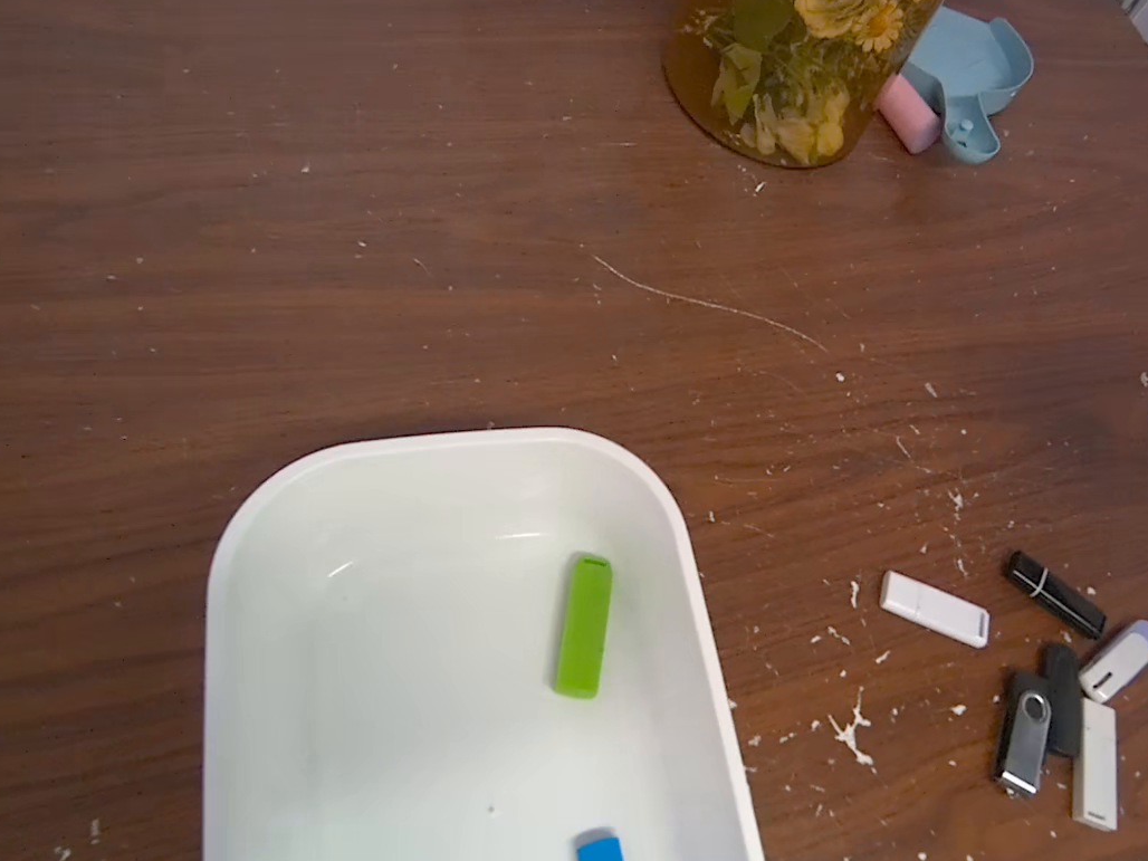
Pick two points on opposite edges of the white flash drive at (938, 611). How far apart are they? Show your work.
Real size ≈ 6.0 cm
Edge pixels: (882, 588), (988, 632)
Size in the image = sqrt((988 - 882)^2 + (632 - 588)^2) = 115 px
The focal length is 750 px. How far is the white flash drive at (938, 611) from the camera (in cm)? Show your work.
Depth = focal length * real size / size in the image = 750 * 6.0 / 115 = 39.1 cm
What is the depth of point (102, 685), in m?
0.28
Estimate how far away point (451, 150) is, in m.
0.42
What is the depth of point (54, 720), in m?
0.27
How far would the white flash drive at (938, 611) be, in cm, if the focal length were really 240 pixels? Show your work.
Depth = focal length * real size / size in the image = 240 * 6.0 / 115 = 12.5 cm
